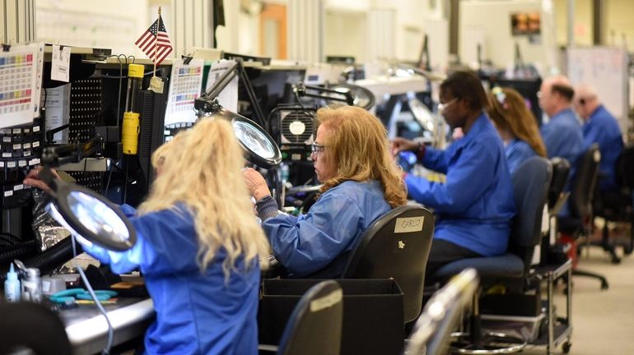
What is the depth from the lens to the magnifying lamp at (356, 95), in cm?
839.9
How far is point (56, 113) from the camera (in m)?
5.526
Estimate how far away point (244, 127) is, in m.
5.691
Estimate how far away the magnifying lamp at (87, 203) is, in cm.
410.1
